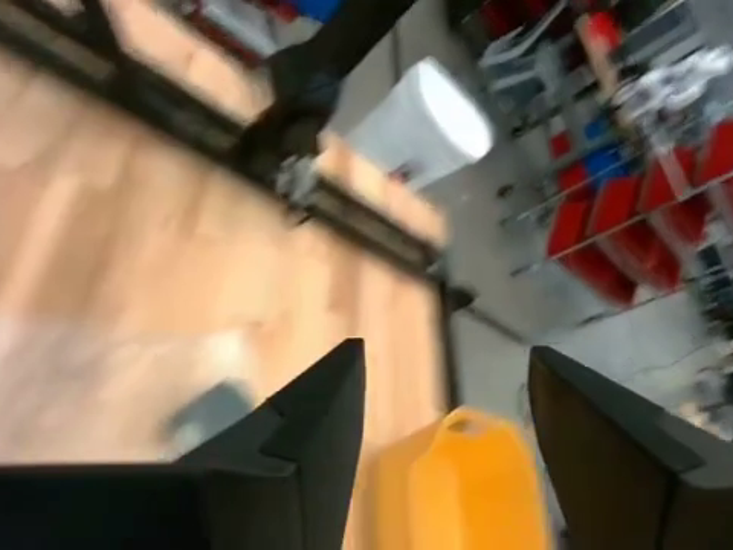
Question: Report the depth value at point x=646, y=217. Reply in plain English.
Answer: That's 272.5cm.

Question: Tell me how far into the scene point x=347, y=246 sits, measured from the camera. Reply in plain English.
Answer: It's about 69.3cm away.

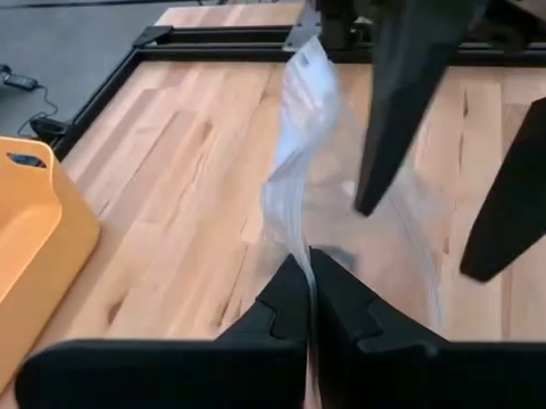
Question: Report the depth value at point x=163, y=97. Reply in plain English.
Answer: That's 60.2cm.

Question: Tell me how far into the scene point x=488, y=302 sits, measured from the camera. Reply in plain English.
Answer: It's about 32.2cm away.

